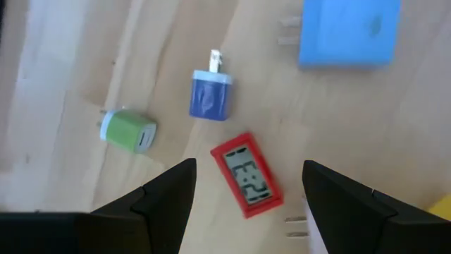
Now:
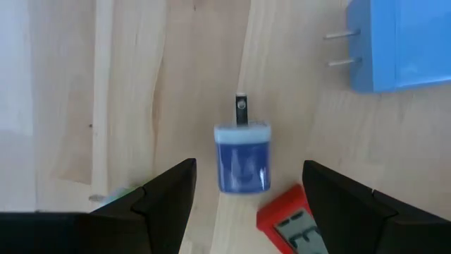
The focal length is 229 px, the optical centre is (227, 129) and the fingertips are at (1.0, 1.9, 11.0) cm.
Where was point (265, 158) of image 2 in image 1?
[224, 96]
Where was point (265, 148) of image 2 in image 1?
[226, 89]
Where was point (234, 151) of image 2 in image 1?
[204, 85]
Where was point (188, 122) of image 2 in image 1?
[182, 71]
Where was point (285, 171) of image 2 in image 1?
[242, 119]
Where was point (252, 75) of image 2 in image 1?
[231, 45]
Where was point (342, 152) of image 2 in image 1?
[283, 112]
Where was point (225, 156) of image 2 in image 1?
[198, 87]
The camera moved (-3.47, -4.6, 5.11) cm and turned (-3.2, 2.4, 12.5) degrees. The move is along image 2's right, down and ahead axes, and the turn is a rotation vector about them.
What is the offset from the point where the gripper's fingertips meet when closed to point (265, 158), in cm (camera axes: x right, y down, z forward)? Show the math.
Same point in image 1: (224, 96)
Lens distortion: small
Corrected for the turn = (224, 96) rotated by (3.2, -2.4, -12.5) degrees = (206, 85)
Shift in y = 85 - 158 = -73 px
Pixels from centre = 85 - 129 = -44 px
Depth = (focal length * move down - pixels from centre * move ahead) / shift = (229 * (-4.6) - (-44) * 5.11) / (-73) = (-1053.4 - (-224.84)) / (-73) = -828.56 / (-73) = 11.4 cm
Right of the camera = (x - centre x) * depth / focal length = (265 - 227) * 11.4 / 229 = 1.9 cm
Down from the camera = (y - centre y) * depth / focal length = (158 - 129) * 11.4 / 229 = 1.4 cm
Offset = (right, down, depth) - fingertips = (1.9, 1.4, 11.4) - (1.0, 1.9, 11.0) = (0.9, -0.5, 0.4) cm
If I closed now, would that point be between the fingertips? yes
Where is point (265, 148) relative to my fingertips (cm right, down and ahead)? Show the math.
Same point in image 1: (226, 89)
Lens distortion: small
Corrected for the turn = (226, 89) rotated by (3.2, -2.4, -12.5) degrees = (206, 78)
Shift in y = 78 - 148 = -70 px
Pixels from centre = 78 - 129 = -51 px
Depth = (focal length * move down - pixels from centre * move ahead) / shift = (229 * (-4.6) - (-51) * 5.11) / (-70) = (-1053.4 - (-260.61)) / (-70) = -792.79 / (-70) = 11.3 cm
Right of the camera = (x - centre x) * depth / focal length = (265 - 227) * 11.3 / 229 = 1.9 cm
Down from the camera = (y - centre y) * depth / focal length = (148 - 129) * 11.3 / 229 = 0.9 cm
Offset = (right, down, depth) - fingertips = (1.9, 0.9, 11.3) - (1.0, 1.9, 11.0) = (0.9, -1.0, 0.3) cm
If I closed now, would that point be between the fingertips? maybe
